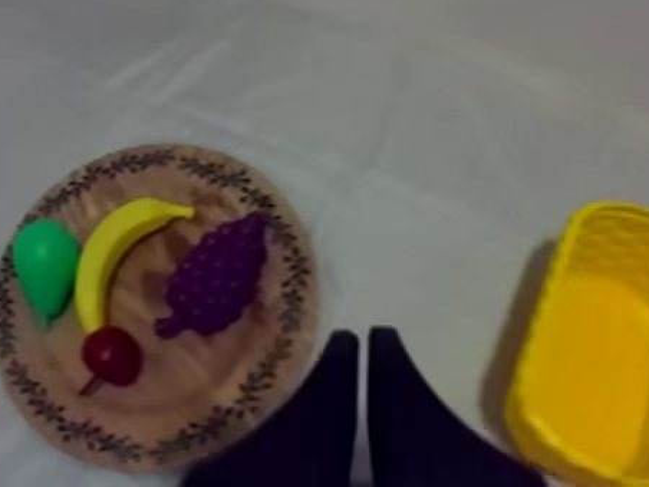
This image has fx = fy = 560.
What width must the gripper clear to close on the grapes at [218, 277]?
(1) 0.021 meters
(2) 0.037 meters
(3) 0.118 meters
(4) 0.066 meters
(4) 0.066 meters
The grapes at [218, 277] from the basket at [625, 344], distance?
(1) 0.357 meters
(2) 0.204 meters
(1) 0.357 meters
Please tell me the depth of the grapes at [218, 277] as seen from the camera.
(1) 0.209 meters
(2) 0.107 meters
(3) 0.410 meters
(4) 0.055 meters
(3) 0.410 meters
